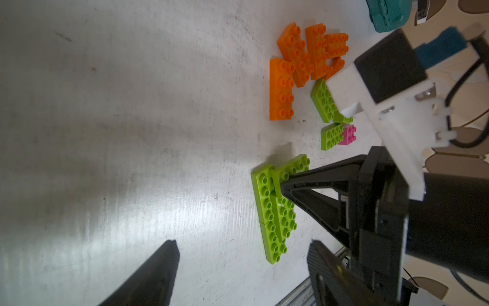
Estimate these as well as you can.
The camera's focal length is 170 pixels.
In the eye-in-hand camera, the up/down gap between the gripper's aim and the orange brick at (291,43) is ten centimetres up.
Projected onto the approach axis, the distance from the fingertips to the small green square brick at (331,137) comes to twenty-one centimetres.
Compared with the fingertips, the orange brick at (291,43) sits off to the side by five centimetres right.
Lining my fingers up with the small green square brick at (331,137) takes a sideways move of fifteen centimetres right.
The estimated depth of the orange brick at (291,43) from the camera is nineteen centimetres.
